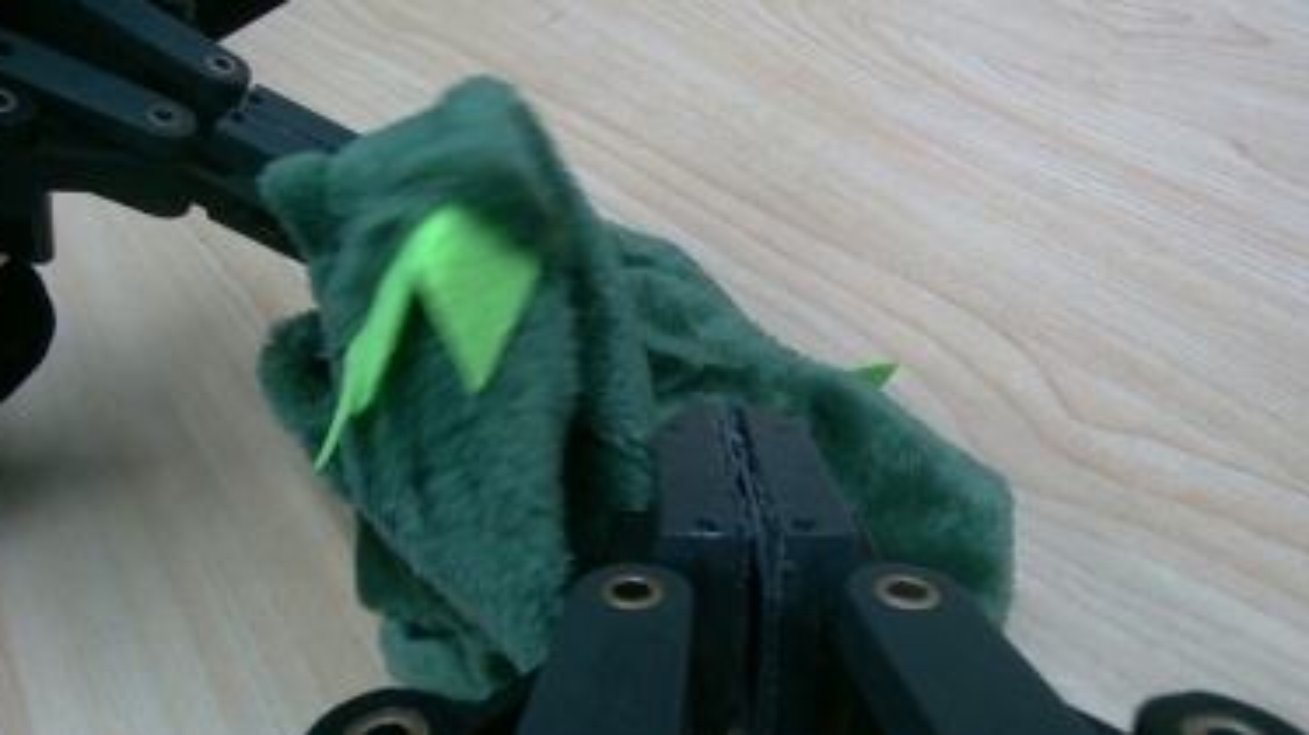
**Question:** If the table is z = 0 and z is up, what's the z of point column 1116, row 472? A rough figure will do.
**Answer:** 0cm

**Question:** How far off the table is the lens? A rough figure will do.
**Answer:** 17cm

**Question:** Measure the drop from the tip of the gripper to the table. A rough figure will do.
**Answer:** 7cm

